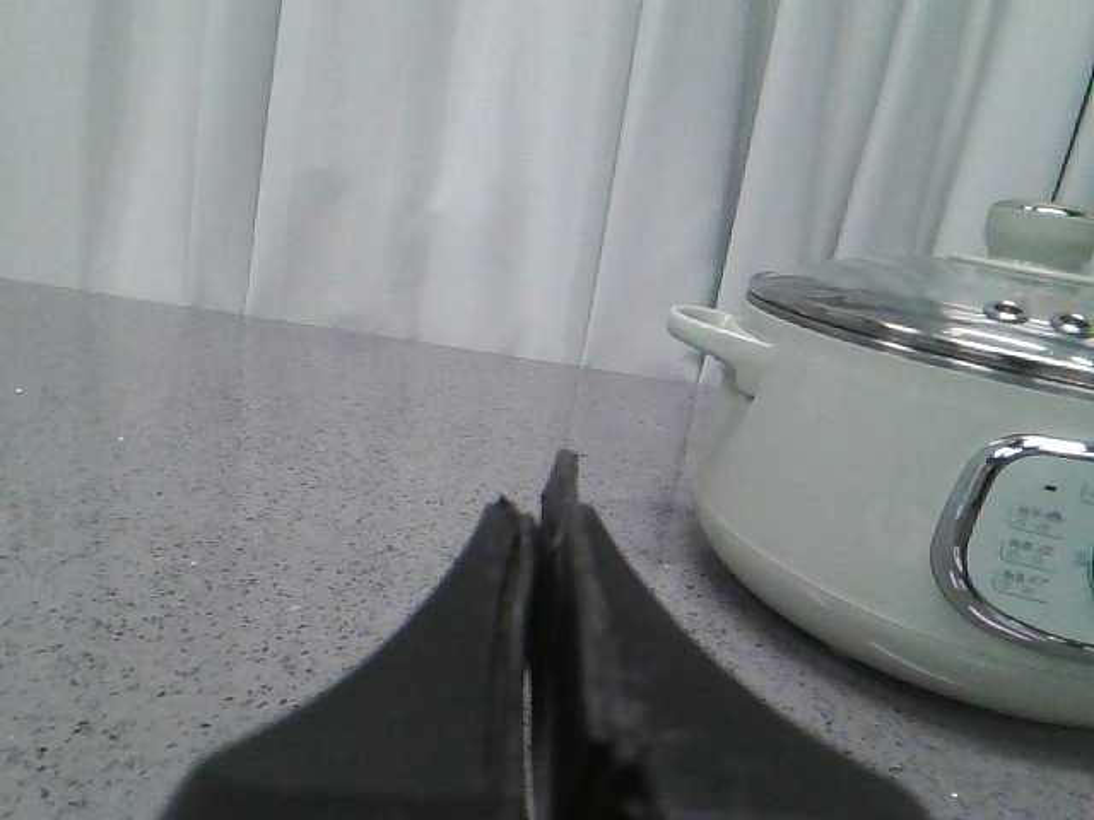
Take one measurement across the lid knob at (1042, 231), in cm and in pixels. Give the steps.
Physical size ≈ 2.6 cm
Edge pixels: (1036, 263), (1048, 201)
Size in pixels = √((1048 − 1036)² + (263 − 201)²) = 63 px
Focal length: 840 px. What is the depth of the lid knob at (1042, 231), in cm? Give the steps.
Distance = focal length × physical size ÷ size in pixels = 840 × 2.6 ÷ 63 = 34.7 cm
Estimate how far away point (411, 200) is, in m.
0.763
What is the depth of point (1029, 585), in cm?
28.1
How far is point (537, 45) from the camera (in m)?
0.727
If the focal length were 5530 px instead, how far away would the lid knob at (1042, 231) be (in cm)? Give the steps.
Distance = focal length × physical size ÷ size in pixels = 5530 × 2.6 ÷ 63 = 228.2 cm
